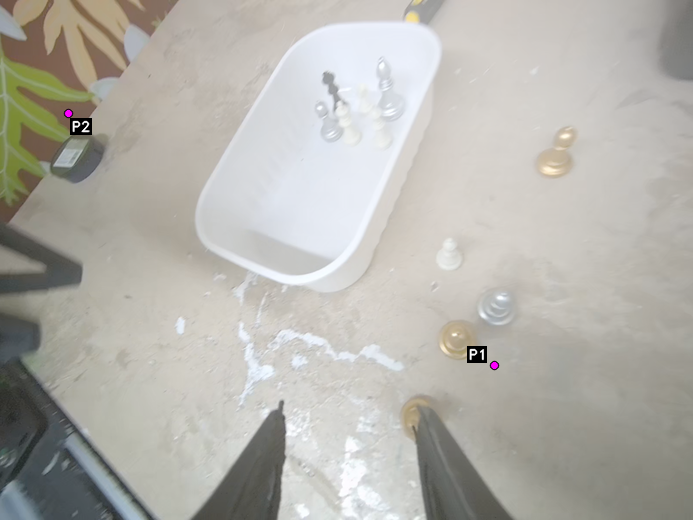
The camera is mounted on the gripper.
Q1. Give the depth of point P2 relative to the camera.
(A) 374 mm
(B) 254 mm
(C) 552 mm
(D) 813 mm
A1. C

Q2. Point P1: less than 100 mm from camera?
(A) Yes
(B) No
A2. B

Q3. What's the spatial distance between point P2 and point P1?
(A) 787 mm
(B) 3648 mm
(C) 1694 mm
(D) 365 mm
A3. A

